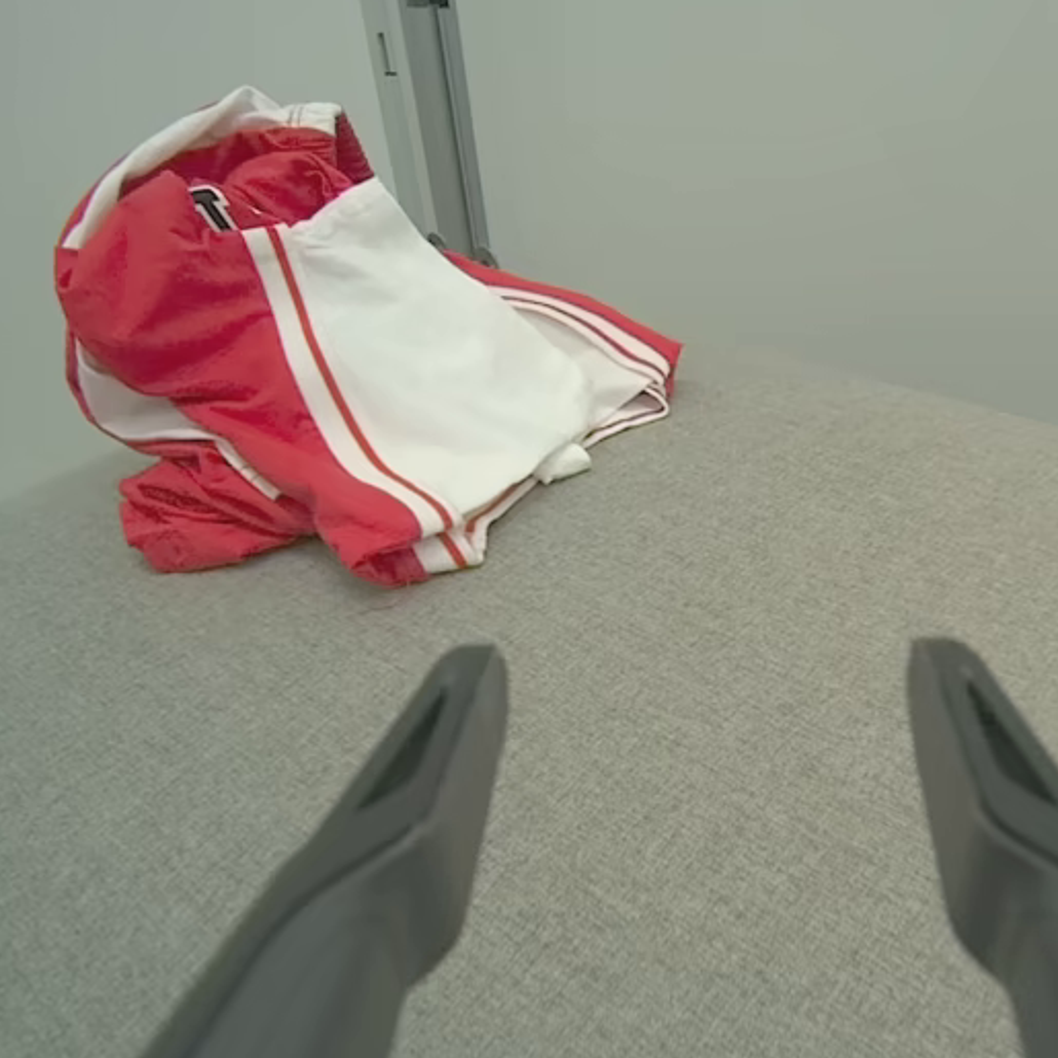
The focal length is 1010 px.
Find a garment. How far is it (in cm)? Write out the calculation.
Location: (354, 381)
Edges: (70, 216), (499, 513)
Size in the image = sqrt((499 - 70)^2 + (513 - 216)^2) = 522 px
Real size ≈ 20.2 cm
Distance from the camera = focal length * real size / size in the image = 1010 * 20.2 / 522 = 39.1 cm
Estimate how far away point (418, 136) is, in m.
1.01
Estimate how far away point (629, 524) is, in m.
0.38
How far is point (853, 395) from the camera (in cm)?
49.3
